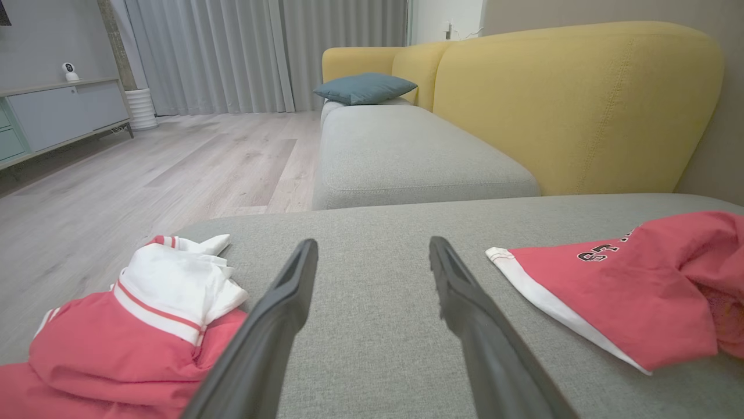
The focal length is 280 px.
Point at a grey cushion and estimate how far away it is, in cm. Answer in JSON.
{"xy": [401, 157], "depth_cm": 73.8}
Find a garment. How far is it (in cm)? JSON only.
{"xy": [641, 290], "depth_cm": 22.3}
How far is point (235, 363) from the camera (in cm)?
6.0
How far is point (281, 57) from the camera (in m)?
3.269
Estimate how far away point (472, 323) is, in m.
0.073
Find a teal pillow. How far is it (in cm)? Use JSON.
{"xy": [370, 88], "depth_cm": 164.0}
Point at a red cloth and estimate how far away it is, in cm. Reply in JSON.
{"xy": [109, 368], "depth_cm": 19.7}
